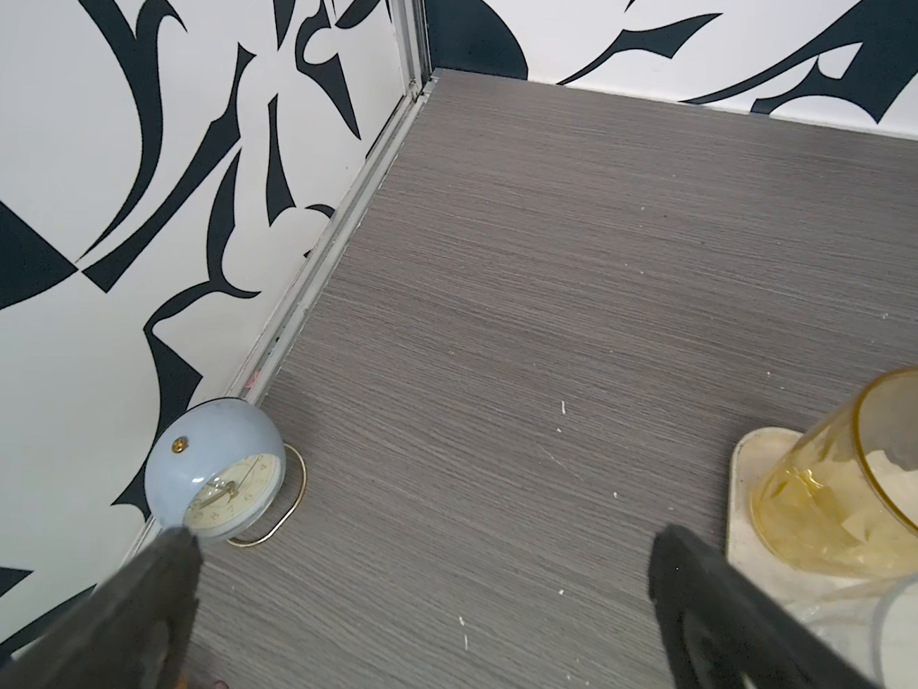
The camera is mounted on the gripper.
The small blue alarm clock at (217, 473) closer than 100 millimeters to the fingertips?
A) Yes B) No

B) No

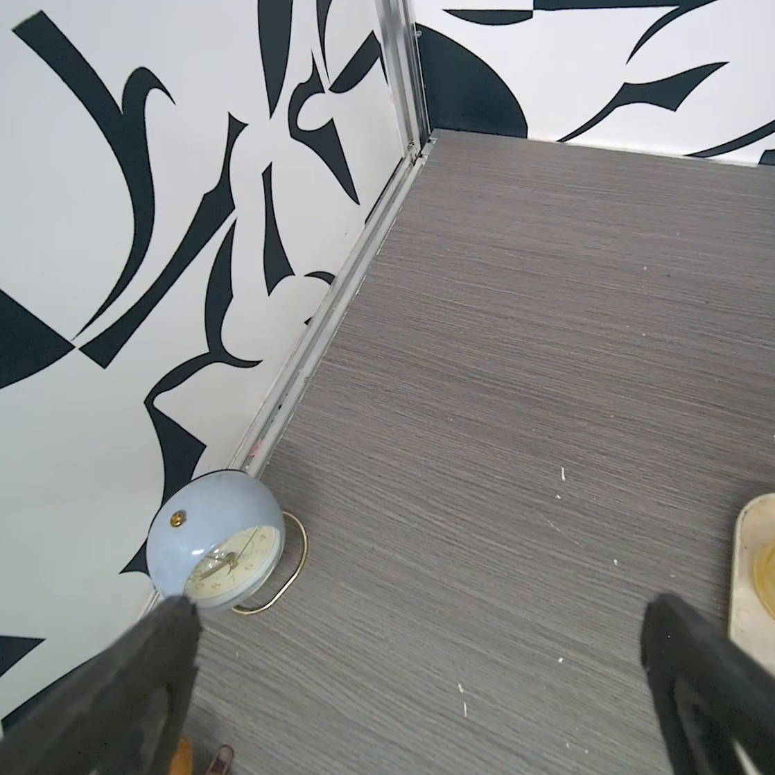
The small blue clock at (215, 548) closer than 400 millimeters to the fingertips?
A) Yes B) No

A) Yes

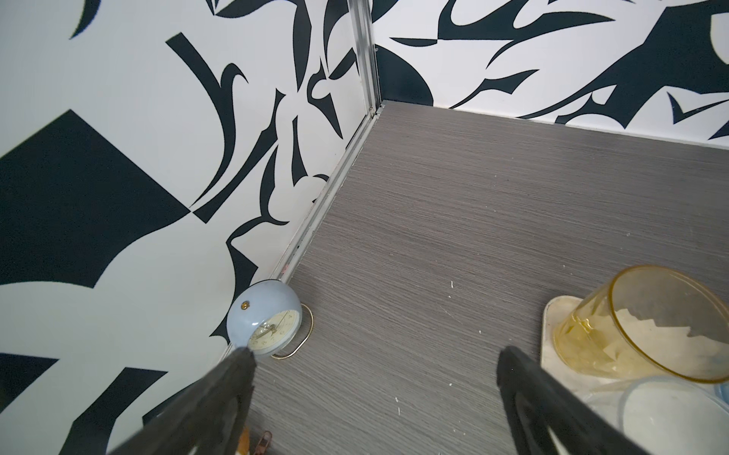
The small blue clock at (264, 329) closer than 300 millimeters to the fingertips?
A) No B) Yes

B) Yes

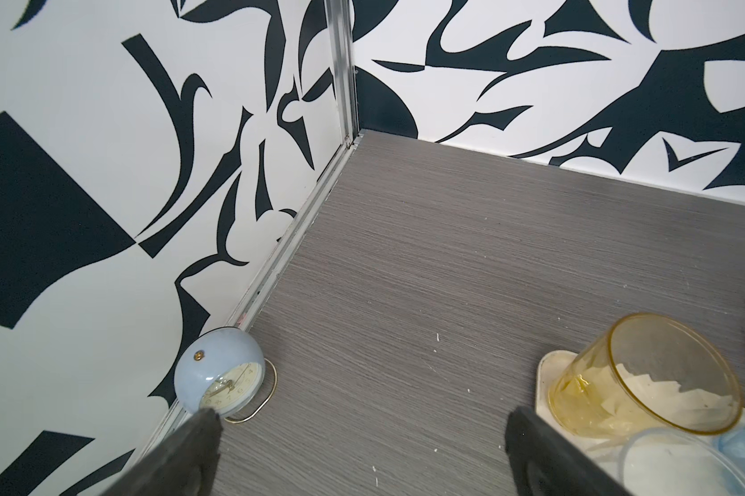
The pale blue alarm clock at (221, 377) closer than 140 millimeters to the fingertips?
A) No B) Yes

A) No

